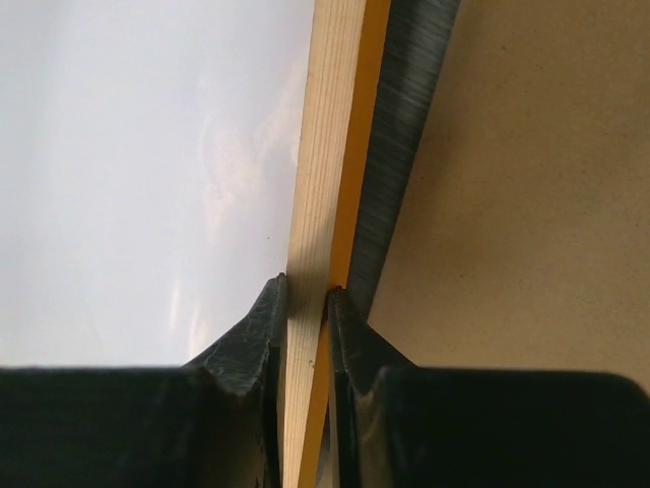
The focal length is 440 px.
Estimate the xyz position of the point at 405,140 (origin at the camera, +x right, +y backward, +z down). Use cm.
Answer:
(3.1, -17.1, -4.0)

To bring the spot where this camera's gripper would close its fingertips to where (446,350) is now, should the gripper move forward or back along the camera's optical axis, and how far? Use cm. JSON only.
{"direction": "forward", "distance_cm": 4.3}

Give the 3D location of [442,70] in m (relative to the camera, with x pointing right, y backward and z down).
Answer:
(0.043, -0.159, -0.063)

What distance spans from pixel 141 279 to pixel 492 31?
198 mm

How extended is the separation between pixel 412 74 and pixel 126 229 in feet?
0.524

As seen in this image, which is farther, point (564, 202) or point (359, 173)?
point (564, 202)

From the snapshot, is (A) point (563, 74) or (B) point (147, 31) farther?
(B) point (147, 31)

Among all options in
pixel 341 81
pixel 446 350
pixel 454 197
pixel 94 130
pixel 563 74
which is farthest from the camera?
pixel 94 130

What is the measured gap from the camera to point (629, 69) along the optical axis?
14.1cm

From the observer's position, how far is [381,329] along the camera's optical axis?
20.0 centimetres

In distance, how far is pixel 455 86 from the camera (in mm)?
160

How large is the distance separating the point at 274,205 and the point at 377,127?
0.054m

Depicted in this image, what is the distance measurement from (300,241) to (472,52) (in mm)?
90

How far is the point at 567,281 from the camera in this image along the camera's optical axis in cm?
16.7

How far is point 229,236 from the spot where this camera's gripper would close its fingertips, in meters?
0.070

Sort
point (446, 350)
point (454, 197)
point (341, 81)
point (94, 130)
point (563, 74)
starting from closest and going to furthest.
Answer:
point (341, 81)
point (563, 74)
point (454, 197)
point (446, 350)
point (94, 130)

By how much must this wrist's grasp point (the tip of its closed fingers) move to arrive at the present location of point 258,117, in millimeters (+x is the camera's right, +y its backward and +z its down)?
(-22, -31, -69)

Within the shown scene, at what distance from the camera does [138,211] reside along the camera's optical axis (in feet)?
0.721

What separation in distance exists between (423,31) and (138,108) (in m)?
0.129

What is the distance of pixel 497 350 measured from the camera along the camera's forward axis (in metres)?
0.185

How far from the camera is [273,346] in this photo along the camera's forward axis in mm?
92

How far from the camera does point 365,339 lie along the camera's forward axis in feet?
0.316

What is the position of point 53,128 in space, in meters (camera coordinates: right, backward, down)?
(-0.141, -0.225, -0.060)

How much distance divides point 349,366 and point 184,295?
16.3 centimetres

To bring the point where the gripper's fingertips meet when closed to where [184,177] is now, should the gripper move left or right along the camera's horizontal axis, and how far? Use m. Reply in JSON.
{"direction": "left", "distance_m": 0.060}

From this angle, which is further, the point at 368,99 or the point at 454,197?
the point at 454,197

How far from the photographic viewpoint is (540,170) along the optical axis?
0.521 feet
